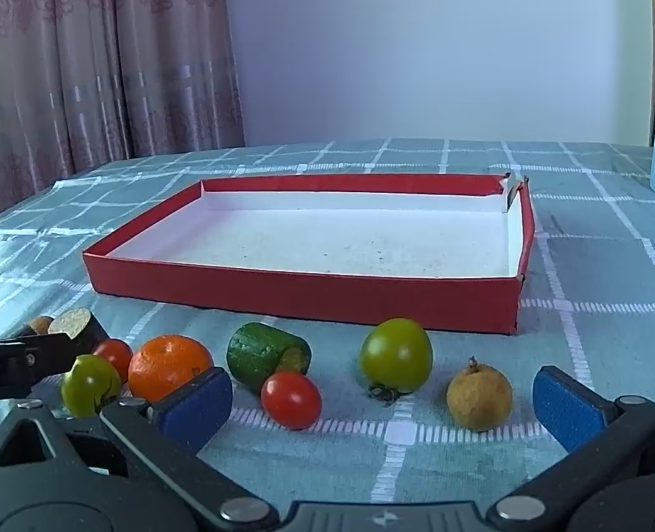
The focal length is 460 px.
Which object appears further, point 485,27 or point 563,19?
point 485,27

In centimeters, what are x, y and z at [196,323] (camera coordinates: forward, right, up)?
(29.4, -8.5, -3.7)

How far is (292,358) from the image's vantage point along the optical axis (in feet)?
0.713

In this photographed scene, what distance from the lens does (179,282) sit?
0.303 metres

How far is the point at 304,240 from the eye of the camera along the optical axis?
39.0 centimetres

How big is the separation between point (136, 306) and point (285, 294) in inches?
4.85

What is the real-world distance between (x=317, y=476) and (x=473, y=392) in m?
0.072

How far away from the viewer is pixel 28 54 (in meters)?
0.874

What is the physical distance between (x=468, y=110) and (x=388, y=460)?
110.6cm

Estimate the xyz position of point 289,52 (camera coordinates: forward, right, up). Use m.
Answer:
(1.299, -0.125, 0.632)

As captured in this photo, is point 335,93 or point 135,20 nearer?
point 135,20

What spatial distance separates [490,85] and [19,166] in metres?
1.170

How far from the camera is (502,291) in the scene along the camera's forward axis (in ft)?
0.761

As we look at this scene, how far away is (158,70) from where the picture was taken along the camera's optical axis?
3.771 feet

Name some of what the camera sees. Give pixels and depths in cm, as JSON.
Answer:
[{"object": "empty red box", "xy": [301, 289], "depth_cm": 27.0}]

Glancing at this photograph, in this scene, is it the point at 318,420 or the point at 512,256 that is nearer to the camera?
the point at 318,420

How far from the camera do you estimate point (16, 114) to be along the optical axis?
2.948 feet

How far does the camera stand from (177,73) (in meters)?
1.285
